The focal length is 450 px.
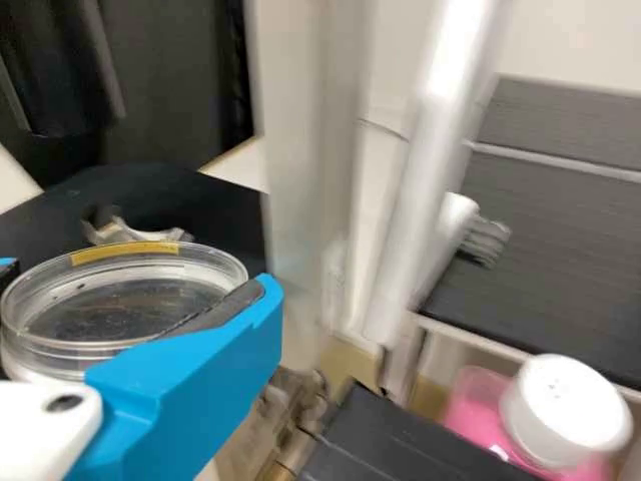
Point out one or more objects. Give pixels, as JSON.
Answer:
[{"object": "yellow strip", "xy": [125, 252]}, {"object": "petri dish", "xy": [111, 312]}]

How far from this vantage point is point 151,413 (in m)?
0.066
